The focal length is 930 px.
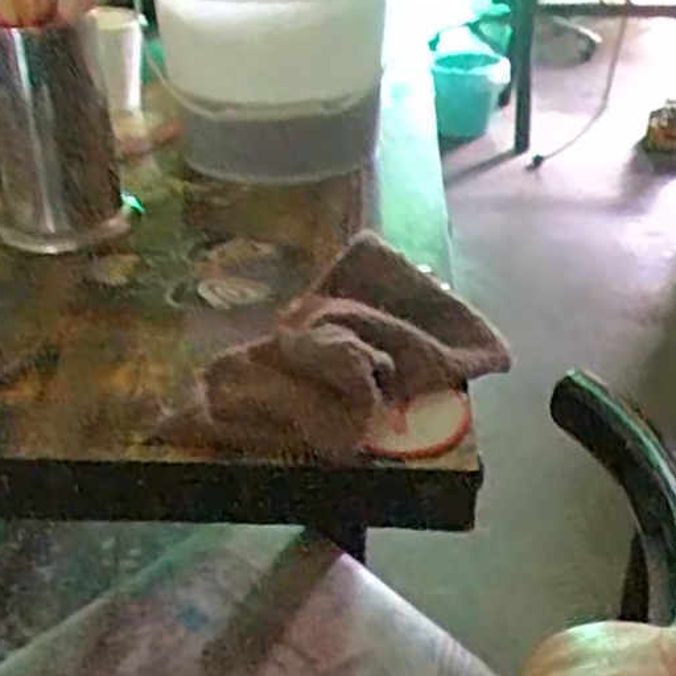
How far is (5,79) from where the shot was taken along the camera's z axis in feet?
2.434

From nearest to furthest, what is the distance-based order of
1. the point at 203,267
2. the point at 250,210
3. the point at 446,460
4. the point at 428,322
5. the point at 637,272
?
the point at 446,460
the point at 428,322
the point at 203,267
the point at 250,210
the point at 637,272

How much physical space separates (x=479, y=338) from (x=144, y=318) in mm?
235

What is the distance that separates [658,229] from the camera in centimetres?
254.9

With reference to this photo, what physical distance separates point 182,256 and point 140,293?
6.5 centimetres

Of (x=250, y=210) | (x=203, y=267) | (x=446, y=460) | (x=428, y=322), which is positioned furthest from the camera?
(x=250, y=210)

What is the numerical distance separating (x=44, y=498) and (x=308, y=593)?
0.333m

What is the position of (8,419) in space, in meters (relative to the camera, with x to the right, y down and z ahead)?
(-0.198, 0.049, 0.566)

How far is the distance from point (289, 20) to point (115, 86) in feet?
1.052

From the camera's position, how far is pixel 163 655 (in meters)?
0.770

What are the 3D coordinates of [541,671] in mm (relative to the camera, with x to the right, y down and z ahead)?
(73, 120, 337)

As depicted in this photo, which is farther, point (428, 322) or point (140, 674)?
point (140, 674)

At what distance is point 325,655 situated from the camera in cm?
76.4

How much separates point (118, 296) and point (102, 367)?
0.087 meters

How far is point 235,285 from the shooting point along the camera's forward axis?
2.301ft

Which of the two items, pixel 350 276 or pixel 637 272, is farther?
pixel 637 272

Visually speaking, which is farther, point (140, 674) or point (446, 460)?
point (140, 674)

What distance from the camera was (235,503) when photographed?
548 millimetres

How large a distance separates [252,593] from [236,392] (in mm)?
329

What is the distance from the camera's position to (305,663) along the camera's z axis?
0.759 m

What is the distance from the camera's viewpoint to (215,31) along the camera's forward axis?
0.770 meters

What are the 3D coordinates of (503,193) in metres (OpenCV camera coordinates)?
(0.481, -0.419, 2.678)

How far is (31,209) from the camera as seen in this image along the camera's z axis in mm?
762
